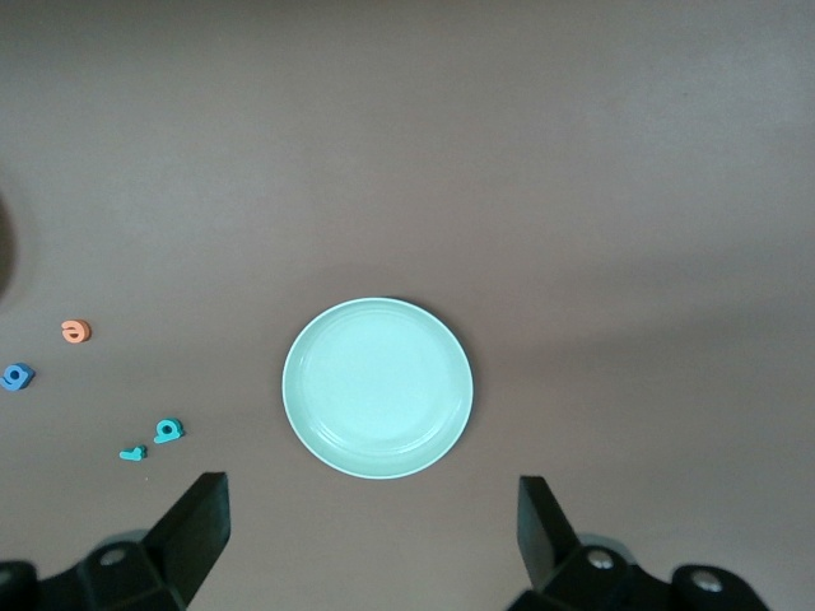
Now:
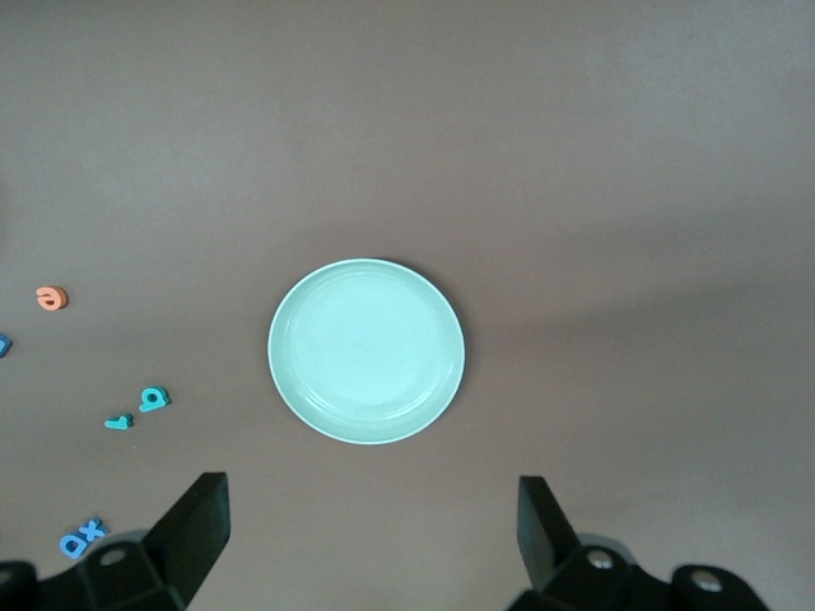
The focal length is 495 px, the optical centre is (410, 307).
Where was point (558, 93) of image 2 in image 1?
[562, 144]
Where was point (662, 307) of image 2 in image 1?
[665, 347]
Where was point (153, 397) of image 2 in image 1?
[168, 429]
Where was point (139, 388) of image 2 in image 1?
[154, 420]
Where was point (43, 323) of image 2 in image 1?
[66, 355]
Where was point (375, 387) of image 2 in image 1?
[385, 422]
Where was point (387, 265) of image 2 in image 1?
[398, 304]
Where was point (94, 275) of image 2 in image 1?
[118, 310]
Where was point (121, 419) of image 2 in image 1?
[136, 450]
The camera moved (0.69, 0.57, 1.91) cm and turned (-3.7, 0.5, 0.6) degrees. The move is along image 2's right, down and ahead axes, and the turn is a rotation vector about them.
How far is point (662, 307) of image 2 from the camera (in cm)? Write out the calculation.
In image 1: (665, 347)
Lens distortion: small
With the camera's turn undone = (665, 347) rotated by (3.7, -0.5, -0.6) degrees = (659, 312)
Disparity in y = 312 - 307 = 5 px, too small to triangulate
Depth by eye ≈ 49.6 cm
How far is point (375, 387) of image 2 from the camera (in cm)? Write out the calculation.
In image 1: (385, 422)
Lens distortion: small
With the camera's turn undone = (385, 422) rotated by (3.7, -0.5, -0.6) degrees = (382, 389)
Disparity in x = 382 - 375 = 7 px, too small to triangulate
Depth by eye ≈ 52.9 cm
